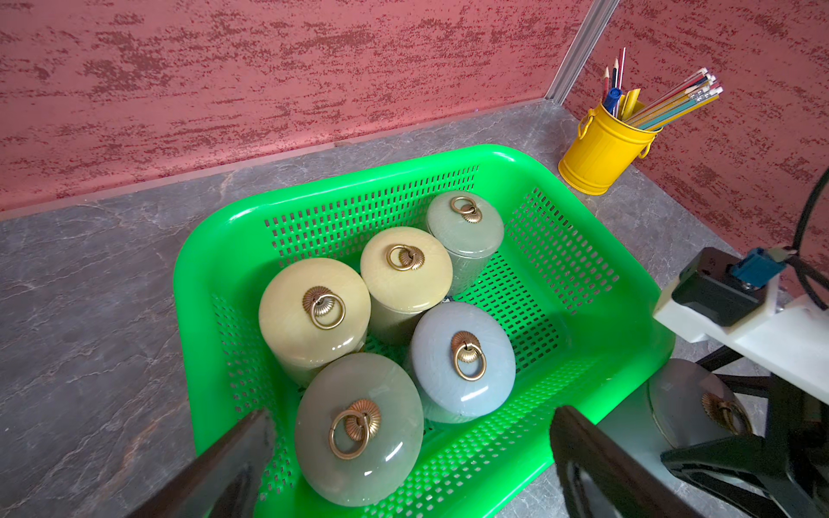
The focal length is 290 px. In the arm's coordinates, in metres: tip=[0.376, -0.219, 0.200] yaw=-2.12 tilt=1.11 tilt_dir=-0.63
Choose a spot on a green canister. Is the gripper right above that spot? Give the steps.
Green canister: at (358, 466)
Where the gripper would land: (384, 450)
Gap right in the image: about -0.015 m
Gap up in the image: about -0.007 m
Image right, in the arm's axes = (cos(yaw), sin(yaw)) = (cos(-2.12), sin(-2.12)) = (-0.522, -0.853)
Image up, in the arm's axes = (-sin(yaw), cos(yaw)) = (0.853, -0.522)
Move = gap right * image right + gap up * image up = -0.015 * (-0.522, -0.853) + (-0.007) * (0.853, -0.522) = (0.002, 0.016) m
Goal = tip + move = (0.376, -0.219) + (0.002, 0.016) = (0.378, -0.203) m
Distance to move = sqrt(0.002^2 + 0.016^2) = 0.016 m
Lined up (within 0.02 m)? 0.016 < 0.02, so yes
